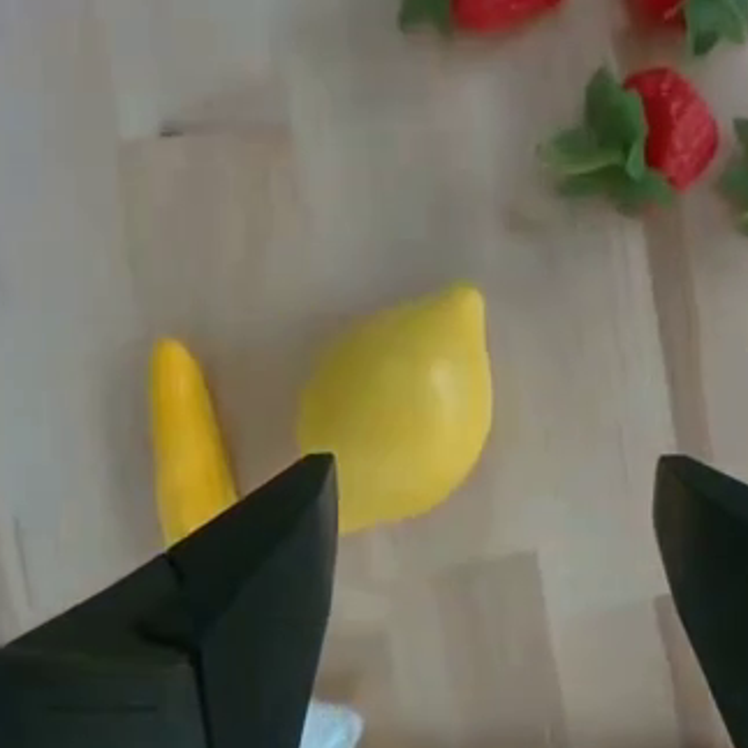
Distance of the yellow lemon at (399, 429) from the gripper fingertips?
About 2.1 in from the yellow lemon at (399, 429).
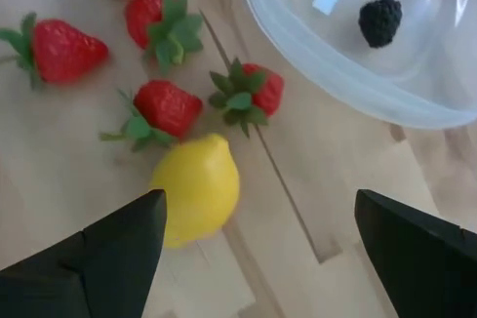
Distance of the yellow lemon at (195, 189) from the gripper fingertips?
About 2.0 in from the yellow lemon at (195, 189).
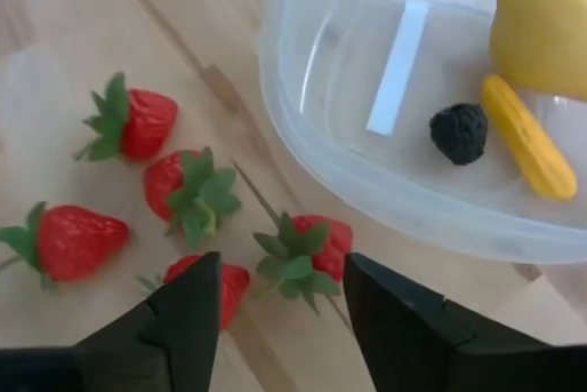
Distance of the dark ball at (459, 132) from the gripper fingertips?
About 4.2 in from the dark ball at (459, 132).
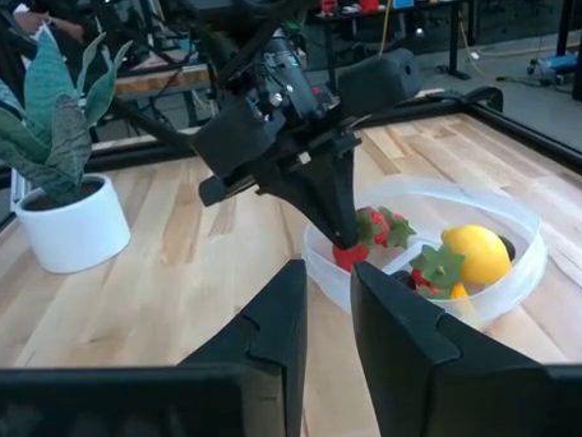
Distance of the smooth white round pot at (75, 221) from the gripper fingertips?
About 15.3 in from the smooth white round pot at (75, 221).
